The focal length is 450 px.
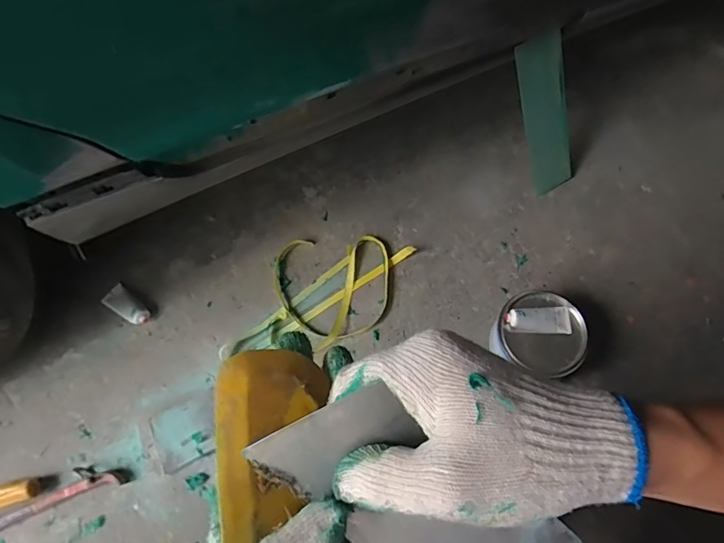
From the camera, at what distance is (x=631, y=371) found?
764mm

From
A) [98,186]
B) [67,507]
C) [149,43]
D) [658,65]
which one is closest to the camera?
[149,43]

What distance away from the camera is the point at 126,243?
930mm

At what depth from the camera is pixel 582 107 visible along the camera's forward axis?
1.01 m

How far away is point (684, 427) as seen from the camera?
0.18 metres

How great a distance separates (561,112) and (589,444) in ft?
2.69

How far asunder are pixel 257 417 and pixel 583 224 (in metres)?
0.85

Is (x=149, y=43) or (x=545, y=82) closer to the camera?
(x=149, y=43)

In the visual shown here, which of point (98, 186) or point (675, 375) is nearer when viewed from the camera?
point (98, 186)

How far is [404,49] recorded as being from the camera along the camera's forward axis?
2.145ft

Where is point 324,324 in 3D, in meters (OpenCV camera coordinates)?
(-0.064, 0.095, 0.830)

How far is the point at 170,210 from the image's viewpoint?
3.174 feet

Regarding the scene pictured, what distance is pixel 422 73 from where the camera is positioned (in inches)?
27.64

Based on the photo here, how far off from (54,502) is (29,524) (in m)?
0.04

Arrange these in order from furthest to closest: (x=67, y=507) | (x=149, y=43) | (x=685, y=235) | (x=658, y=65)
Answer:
1. (x=658, y=65)
2. (x=685, y=235)
3. (x=67, y=507)
4. (x=149, y=43)

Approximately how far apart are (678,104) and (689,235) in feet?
1.11

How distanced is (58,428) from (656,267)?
108.7 cm

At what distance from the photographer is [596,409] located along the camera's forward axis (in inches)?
7.33

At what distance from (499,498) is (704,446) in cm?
9.4

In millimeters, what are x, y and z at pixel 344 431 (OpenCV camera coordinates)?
(-7, 73, 211)

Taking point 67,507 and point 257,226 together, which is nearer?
point 67,507

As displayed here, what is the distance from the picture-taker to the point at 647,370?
0.77 metres

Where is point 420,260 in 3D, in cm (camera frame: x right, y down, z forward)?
(11.7, -2.1, 88.8)
